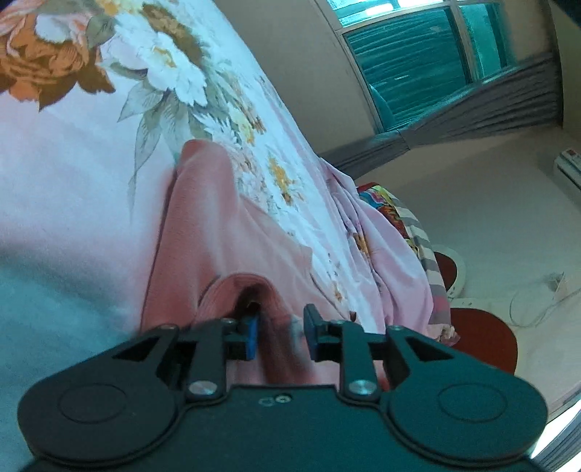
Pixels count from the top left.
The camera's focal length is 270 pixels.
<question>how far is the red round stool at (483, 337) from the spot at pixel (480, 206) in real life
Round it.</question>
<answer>about 36in</answer>
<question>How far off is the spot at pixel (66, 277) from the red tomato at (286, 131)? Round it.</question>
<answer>I can't see the red tomato here.</answer>
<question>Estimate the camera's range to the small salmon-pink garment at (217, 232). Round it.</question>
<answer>about 5in</answer>
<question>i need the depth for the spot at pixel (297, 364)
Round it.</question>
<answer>about 5in</answer>
